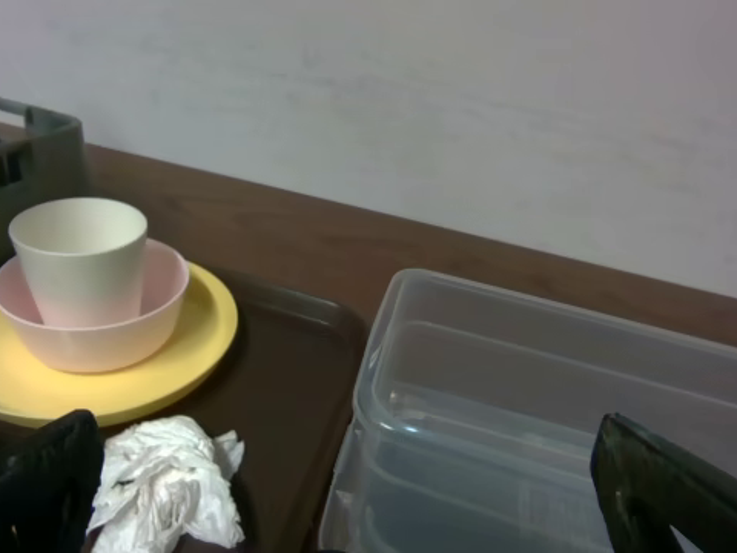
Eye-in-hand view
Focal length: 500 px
Input: camera to the pale bowl at (92, 351) distance pls
Output: 0.286 meters
Input: please estimate depth for pixel (587, 515)
Output: 0.276 meters
Input: Guess how far pixel (254, 523) is from the lens.
Output: 0.242 meters
Input: Give me the range from the camera to pixel (524, 523).
Output: 0.264 meters
Input: Pixel (579, 315) vs pixel (404, 228), which is nearer the lens?
Output: Pixel (579, 315)
Input: What depth would a depth sensor at the camera report for pixel (410, 301)?
Output: 0.289 meters
Input: Can you estimate how far pixel (404, 228) is from the pale bowl at (92, 351)?
Output: 0.375 meters
